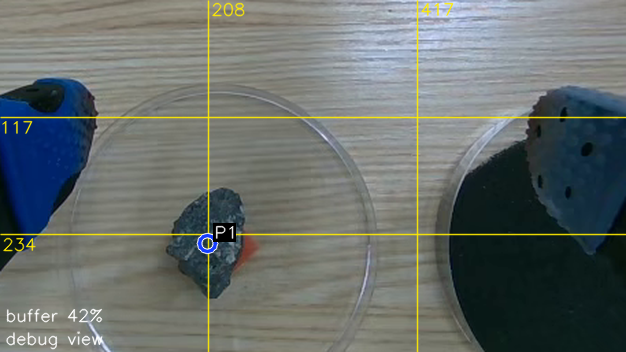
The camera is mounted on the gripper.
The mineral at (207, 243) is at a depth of 150 millimeters.
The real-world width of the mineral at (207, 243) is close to 20 millimeters.
